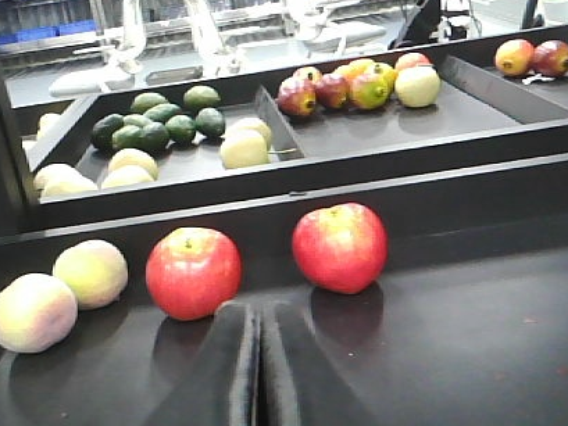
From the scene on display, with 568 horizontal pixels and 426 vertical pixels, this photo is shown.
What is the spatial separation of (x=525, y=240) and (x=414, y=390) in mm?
299

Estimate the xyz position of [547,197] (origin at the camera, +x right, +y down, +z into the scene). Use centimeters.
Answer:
(31.0, -1.9, 82.8)

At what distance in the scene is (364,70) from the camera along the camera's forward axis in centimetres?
146.4

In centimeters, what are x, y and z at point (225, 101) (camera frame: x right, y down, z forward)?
(-13.6, -25.8, 158.2)

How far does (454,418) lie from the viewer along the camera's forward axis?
533mm

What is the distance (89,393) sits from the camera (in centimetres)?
62.9

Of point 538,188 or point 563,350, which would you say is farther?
point 538,188

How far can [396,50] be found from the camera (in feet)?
5.125

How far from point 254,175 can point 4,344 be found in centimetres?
37.7

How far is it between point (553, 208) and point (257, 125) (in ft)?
1.597

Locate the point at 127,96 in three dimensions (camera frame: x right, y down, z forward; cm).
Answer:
(-36.4, -27.0, 157.1)

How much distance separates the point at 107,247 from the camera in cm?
77.8

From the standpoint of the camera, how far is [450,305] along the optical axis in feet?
2.240

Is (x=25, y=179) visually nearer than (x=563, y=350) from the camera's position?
No

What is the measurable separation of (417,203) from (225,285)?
0.262 metres

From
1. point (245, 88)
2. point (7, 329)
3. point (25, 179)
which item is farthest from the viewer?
point (245, 88)

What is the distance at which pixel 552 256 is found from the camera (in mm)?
750

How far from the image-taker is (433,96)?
1.345 meters

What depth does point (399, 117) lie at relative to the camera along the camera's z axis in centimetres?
131.4

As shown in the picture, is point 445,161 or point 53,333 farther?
point 445,161

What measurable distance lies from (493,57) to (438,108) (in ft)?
1.086

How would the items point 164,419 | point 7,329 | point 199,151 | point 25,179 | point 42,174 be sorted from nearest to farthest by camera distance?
point 164,419 → point 7,329 → point 25,179 → point 42,174 → point 199,151

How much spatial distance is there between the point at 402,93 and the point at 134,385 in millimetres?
895
